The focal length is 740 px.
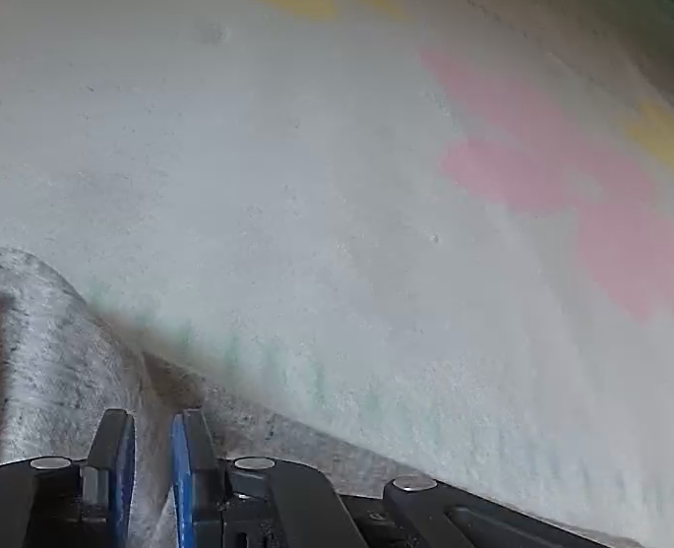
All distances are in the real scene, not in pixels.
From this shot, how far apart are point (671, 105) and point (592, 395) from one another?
1.900 ft

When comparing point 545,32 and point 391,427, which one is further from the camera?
point 545,32

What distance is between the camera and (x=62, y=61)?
1.194 ft

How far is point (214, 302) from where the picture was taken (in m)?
0.316

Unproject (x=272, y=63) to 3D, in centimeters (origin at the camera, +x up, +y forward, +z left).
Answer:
(13.3, 45.2, 3.8)

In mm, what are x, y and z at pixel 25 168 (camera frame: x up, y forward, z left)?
(49, 309, 140)

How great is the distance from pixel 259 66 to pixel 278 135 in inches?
2.45

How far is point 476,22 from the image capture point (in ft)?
2.179

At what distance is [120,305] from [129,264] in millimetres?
23

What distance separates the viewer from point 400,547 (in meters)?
0.090

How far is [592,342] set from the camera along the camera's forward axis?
44.4 centimetres

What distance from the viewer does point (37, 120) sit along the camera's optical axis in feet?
1.079

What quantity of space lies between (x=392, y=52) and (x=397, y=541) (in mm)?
490

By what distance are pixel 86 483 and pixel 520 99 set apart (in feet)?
1.875

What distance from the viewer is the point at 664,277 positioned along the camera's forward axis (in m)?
0.553

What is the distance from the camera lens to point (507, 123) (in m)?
0.559

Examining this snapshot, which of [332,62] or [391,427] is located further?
[332,62]

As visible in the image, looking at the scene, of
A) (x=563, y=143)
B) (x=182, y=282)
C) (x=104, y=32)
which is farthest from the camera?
(x=563, y=143)

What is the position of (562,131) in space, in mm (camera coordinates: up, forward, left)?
(119, 607, -199)

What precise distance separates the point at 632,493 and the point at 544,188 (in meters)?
0.234

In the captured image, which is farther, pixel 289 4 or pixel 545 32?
pixel 545 32

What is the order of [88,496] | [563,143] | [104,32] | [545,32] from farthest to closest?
[545,32] → [563,143] → [104,32] → [88,496]

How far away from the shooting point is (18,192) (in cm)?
29.9
